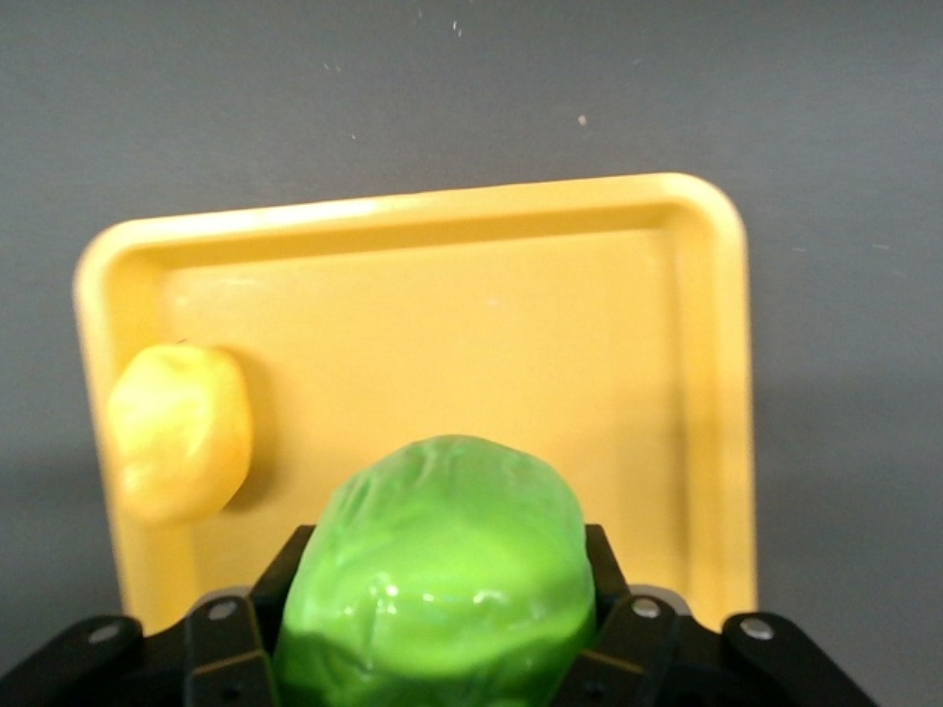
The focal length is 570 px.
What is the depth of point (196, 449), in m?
0.261
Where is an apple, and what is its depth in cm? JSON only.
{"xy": [439, 567], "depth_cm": 10.7}
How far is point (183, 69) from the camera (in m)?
0.295
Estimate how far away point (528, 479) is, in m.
0.133
